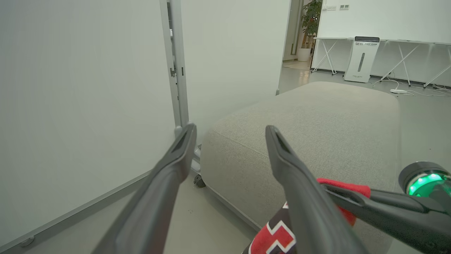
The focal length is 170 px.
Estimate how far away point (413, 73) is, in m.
2.387
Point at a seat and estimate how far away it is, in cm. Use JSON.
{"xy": [317, 116], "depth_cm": 58.2}
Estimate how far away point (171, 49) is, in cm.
67.2
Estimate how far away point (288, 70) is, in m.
3.735
